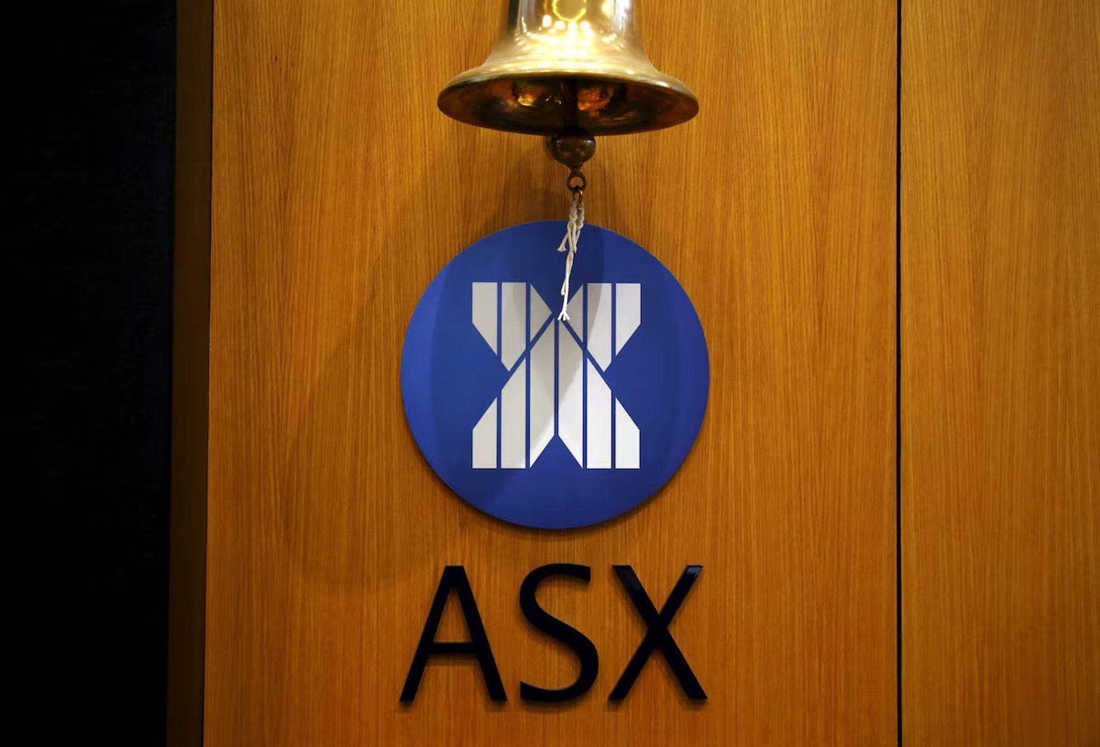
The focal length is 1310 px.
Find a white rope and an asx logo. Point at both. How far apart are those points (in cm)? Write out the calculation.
White rope: pixel (571, 247), depth ≈ 107.8 cm
Asx logo: pixel (553, 377), depth ≈ 110.5 cm
Difference in the image plane ≈ 10.8 cm
Depth difference = 110.5 − 107.8 = 2.7 cm
Distance = √(difference in the image plane² + depth difference²) = √(10.8² + 2.7²) = 11.1 cm
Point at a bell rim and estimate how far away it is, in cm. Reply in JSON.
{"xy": [578, 75], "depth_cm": 92.2}
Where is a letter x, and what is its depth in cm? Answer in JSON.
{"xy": [658, 633], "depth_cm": 110.4}
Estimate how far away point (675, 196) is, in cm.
112.1
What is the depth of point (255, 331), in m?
1.10
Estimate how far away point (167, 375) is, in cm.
99.6
